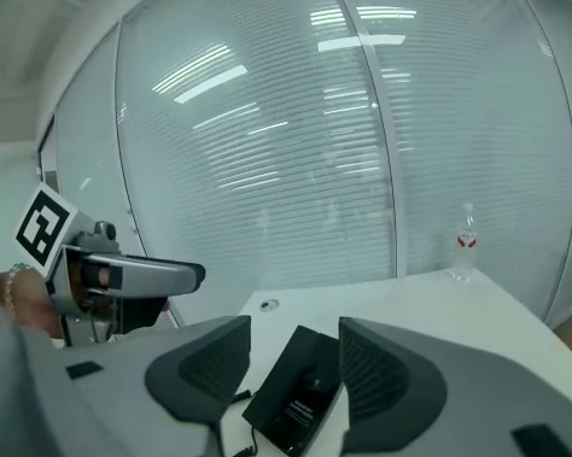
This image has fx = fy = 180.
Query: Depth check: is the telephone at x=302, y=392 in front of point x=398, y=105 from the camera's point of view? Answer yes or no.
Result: yes
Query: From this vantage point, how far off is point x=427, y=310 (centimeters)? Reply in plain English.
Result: The estimated depth of point x=427, y=310 from the camera is 37.3 cm.
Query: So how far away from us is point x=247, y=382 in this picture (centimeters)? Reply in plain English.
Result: Point x=247, y=382 has a depth from the camera of 32.1 cm.
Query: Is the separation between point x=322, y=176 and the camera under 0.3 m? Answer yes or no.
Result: no
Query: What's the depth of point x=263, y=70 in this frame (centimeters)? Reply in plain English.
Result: The z-distance from the camera to point x=263, y=70 is 49.9 cm.
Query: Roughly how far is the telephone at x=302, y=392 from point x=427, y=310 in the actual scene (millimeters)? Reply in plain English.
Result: The straight-line distance between the telephone at x=302, y=392 and point x=427, y=310 is 381 mm.
